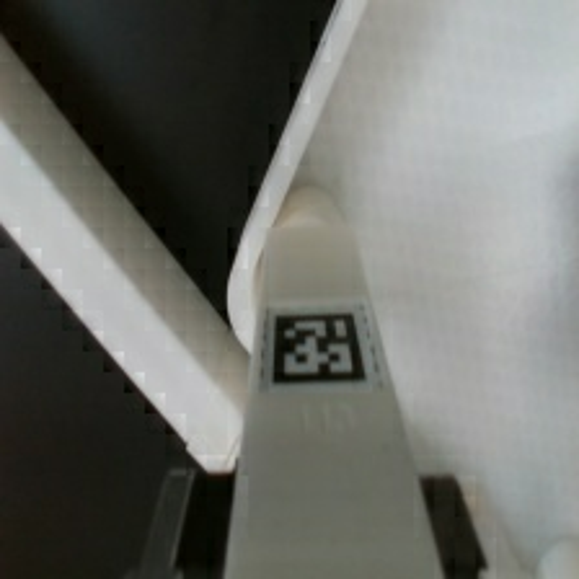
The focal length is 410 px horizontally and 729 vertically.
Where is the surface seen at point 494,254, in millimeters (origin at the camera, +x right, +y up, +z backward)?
(85, 7, -174)

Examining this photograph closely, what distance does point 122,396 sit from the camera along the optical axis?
197 mm

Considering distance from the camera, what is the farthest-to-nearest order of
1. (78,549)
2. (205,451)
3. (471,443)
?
1. (78,549)
2. (471,443)
3. (205,451)

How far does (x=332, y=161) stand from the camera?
0.168 meters

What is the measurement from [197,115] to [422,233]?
0.321 ft

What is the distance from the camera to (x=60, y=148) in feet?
0.526

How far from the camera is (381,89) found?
161 millimetres

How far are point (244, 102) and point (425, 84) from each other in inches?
2.83

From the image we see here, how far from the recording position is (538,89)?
15.9cm

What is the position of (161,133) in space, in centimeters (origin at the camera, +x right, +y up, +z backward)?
(-5.5, 3.5, -17.0)

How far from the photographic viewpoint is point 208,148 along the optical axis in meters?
0.170

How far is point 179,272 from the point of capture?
177 millimetres

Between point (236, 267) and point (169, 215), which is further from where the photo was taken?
point (169, 215)

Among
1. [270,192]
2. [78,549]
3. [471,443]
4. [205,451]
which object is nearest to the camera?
[270,192]

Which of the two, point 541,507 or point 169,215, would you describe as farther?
point 541,507

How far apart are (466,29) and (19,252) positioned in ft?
0.644

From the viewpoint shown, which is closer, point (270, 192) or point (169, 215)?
point (270, 192)

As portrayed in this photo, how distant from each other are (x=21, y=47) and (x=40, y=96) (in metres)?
0.013

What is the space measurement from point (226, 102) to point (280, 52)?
2.5 centimetres

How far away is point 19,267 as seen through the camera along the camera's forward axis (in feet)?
0.607

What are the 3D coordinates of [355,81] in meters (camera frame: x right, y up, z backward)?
(0.024, 0.045, -0.161)

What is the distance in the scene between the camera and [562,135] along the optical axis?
163mm

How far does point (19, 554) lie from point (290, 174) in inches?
7.73
